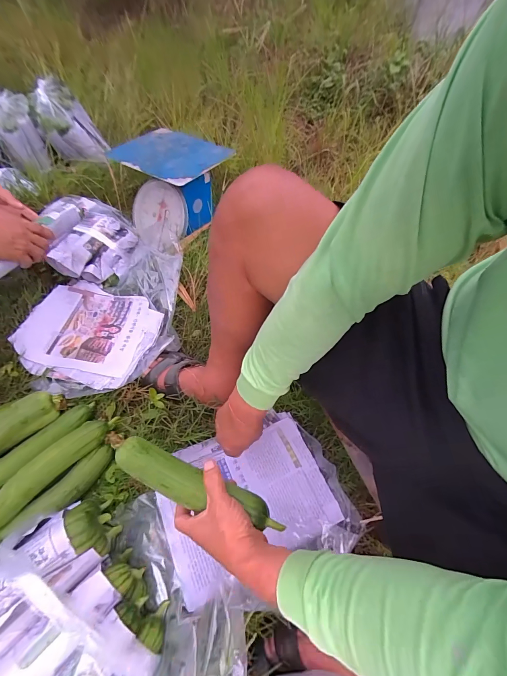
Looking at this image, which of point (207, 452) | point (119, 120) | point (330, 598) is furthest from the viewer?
point (119, 120)

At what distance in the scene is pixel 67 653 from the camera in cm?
38.6

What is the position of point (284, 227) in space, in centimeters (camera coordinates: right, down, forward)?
(3.7, -13.1, 35.1)

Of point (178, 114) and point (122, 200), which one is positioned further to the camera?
point (178, 114)

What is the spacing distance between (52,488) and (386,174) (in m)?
0.67

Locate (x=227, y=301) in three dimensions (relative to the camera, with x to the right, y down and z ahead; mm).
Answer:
(-41, -56, 456)

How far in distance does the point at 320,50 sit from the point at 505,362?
2.01 m

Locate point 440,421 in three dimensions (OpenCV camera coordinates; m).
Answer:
(0.199, 0.089, 0.313)

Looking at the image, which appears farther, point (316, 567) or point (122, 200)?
point (122, 200)

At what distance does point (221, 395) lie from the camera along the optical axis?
23.40 inches

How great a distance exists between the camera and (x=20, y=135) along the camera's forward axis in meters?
0.98

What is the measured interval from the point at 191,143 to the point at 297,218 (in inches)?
27.26

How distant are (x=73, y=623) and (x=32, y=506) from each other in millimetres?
223

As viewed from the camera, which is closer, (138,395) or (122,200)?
(138,395)

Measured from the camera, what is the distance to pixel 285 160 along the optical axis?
3.512 feet

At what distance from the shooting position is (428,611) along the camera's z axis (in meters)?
0.22

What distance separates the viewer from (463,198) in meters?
0.19

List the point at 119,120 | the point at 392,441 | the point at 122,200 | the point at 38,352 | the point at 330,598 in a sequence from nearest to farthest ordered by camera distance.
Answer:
the point at 330,598
the point at 392,441
the point at 38,352
the point at 122,200
the point at 119,120

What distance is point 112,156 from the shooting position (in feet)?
2.59

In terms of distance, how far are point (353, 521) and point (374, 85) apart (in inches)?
66.77

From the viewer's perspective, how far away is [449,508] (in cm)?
28.8

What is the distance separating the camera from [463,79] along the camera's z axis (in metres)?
0.17

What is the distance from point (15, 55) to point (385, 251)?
5.978 feet
